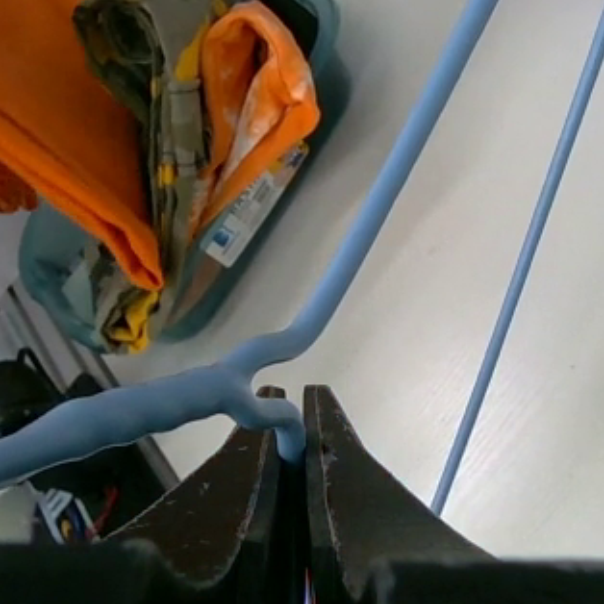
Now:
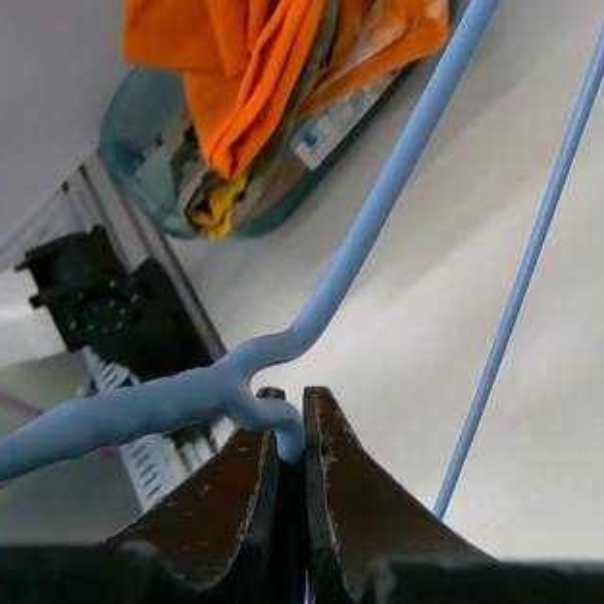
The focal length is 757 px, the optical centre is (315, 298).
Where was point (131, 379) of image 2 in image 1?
[78, 501]
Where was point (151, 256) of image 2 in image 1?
[84, 371]
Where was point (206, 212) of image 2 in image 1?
[124, 328]
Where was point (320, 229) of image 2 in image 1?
[245, 324]
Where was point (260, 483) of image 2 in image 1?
on the gripper
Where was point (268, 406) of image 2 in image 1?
on the gripper
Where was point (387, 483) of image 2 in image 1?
on the gripper
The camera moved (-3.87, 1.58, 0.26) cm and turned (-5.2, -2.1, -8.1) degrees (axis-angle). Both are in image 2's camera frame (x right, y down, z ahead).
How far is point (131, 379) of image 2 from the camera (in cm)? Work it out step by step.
In image 1: (78, 501)
Lens distortion: small
Without the rotation = (78, 501) rotated by (5.2, 2.1, 8.1) degrees = (91, 395)
Disparity in x = 91 - 131 = -40 px
Pixels from centre = 91 - 315 = -224 px
Depth = (focal length · move right - pixels from centre · move ahead) / disparity = (757 · (-3.87) - (-224) · 0.26) / (-40) = (-2929.59 - (-58.24)) / (-40) = -2871.35 / (-40) = 71.8 cm
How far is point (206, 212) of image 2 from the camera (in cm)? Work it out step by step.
In image 1: (124, 328)
Lens distortion: small
Without the rotation = (124, 328) rotated by (5.2, 2.1, 8.1) degrees = (155, 234)
Disparity in x = 155 - 206 = -51 px
Pixels from centre = 155 - 315 = -160 px
Depth = (focal length · move right - pixels from centre · move ahead) / disparity = (757 · (-3.87) - (-160) · 0.26) / (-51) = (-2929.59 - (-41.6)) / (-51) = -2887.99 / (-51) = 56.6 cm
